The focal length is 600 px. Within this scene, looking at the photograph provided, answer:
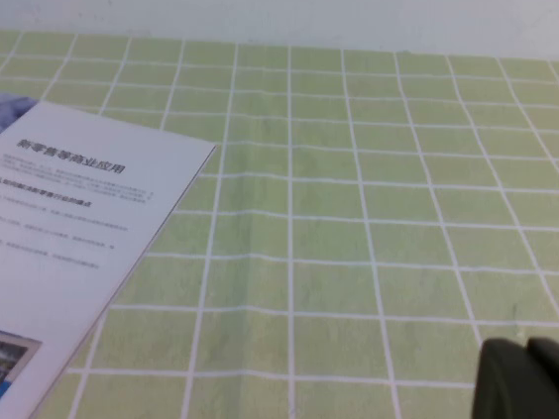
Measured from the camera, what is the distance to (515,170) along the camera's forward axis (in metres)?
0.43

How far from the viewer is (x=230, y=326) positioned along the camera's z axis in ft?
1.00

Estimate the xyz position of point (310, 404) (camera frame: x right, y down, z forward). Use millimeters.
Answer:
(14, 89, 272)

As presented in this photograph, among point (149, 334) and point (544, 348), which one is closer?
point (544, 348)

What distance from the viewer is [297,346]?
0.30m

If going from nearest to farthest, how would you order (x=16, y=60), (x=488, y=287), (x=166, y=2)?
(x=488, y=287), (x=16, y=60), (x=166, y=2)

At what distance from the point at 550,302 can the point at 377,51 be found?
317 mm

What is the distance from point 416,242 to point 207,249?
126 mm

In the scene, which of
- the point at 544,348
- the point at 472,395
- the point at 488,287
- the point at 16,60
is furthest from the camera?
the point at 16,60

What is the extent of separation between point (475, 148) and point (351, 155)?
96mm

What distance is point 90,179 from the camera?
0.39 meters

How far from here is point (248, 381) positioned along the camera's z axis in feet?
0.92

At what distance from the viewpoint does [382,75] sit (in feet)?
1.75

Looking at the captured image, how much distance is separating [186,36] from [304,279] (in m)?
0.32

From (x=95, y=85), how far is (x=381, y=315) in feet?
1.00

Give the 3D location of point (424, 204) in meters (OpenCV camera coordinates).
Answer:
(0.095, -0.003, 0.394)

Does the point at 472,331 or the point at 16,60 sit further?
the point at 16,60

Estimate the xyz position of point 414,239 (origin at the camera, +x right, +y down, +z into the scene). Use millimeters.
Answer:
(83, 18, 367)

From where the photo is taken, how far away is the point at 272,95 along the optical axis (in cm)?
49.5

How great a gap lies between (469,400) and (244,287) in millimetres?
126

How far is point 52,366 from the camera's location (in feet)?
0.91

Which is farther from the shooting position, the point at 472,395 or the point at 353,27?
the point at 353,27

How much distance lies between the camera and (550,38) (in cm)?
56.0
